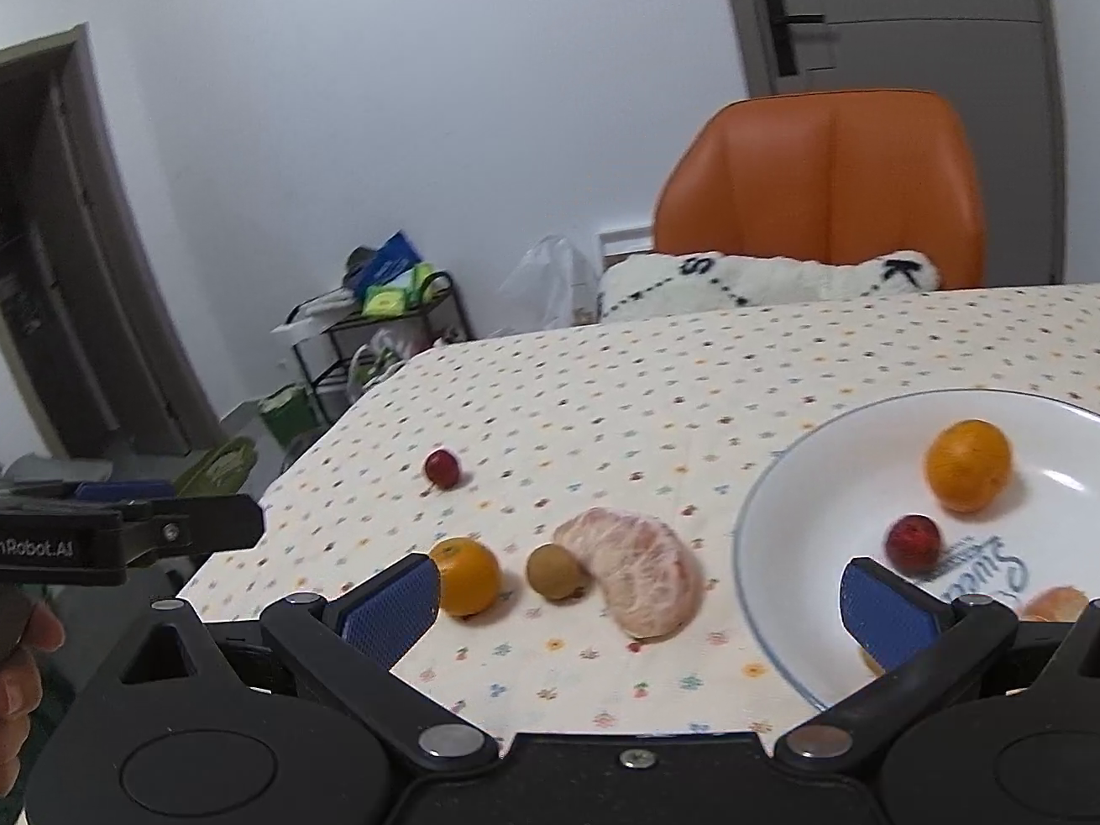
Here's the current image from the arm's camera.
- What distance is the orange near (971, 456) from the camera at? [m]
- I'd estimate 0.248 meters.
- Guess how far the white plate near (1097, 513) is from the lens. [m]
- About 0.226 meters.
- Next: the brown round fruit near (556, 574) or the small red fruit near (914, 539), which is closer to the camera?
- The small red fruit is nearer.
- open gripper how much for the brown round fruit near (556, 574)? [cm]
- That'd be about 2.7 centimeters.
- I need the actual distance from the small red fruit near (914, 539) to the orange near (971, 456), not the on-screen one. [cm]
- It comes to 4.7 centimeters.
